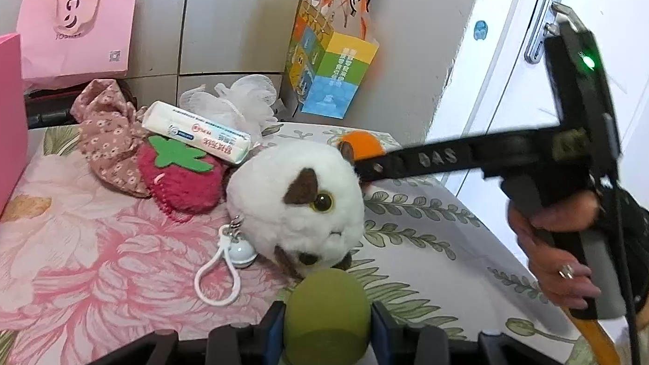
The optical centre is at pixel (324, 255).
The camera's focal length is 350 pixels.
(1) Roughly where is the tissue pack relative to the camera, in centimeters? Use x right, y down, z forward for the axes and give x, y, z.
Solution: -8.7, -6.6, 22.2
(2) Tell me the x, y and z of the olive-green egg-shaped sponge as seen from the camera, in centimeters, with x right, y down, z forward.
Solution: 0.1, 3.3, 13.2
(3) Give three numbers, x, y, z, in centimeters: the position of the white plush animal relative to the camera, with axes x right, y down, z forward.
Solution: -1.4, -1.0, 16.5
(4) Express the location of the red strawberry plush relative to the camera as a 3D vector in centimeters, with the axes being x right, y down, z forward.
Solution: -9.2, -3.1, 20.5
